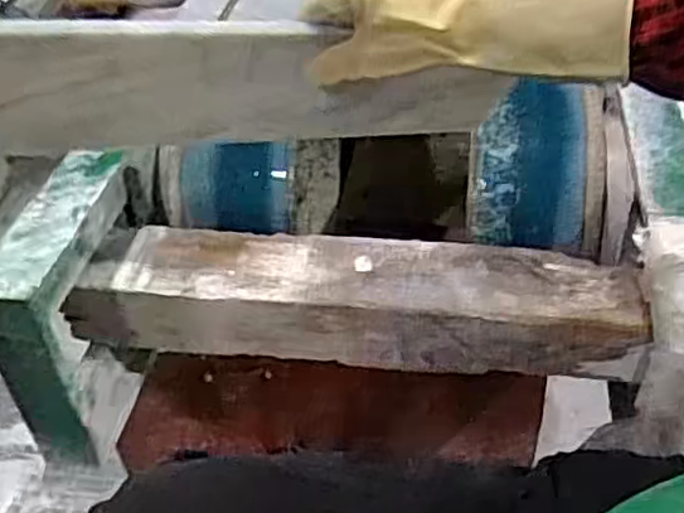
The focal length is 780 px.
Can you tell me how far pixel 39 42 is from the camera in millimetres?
487

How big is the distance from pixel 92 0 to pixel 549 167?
1.759 m

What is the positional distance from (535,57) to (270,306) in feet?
1.219

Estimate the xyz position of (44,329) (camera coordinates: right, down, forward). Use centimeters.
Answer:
(-25.2, 6.2, 69.0)

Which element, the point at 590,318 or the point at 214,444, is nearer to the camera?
the point at 590,318

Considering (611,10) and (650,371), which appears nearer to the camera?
(611,10)

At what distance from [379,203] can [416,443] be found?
657 millimetres

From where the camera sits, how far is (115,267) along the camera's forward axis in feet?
2.609

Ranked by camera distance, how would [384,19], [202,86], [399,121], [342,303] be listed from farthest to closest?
[342,303] > [399,121] > [202,86] > [384,19]

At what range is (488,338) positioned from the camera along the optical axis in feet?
2.412

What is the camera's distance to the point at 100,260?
82.4 centimetres

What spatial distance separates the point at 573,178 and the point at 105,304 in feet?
1.588

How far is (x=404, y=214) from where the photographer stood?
5.603 ft

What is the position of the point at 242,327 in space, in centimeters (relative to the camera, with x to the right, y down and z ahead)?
(-9.7, 6.9, 78.1)

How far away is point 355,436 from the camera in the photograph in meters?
1.135

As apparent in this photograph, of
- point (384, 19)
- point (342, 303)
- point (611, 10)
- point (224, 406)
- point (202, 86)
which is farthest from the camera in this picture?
point (224, 406)

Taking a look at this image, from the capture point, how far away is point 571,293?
2.383 ft

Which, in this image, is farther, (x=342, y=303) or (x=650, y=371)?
(x=342, y=303)

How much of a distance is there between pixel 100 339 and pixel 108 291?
89mm

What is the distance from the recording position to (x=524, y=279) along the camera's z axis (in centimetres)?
74.6

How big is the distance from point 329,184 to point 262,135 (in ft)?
1.398

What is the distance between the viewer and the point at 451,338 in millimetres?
744

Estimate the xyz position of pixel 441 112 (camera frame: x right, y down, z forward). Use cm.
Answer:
(8.7, -12.5, 67.4)
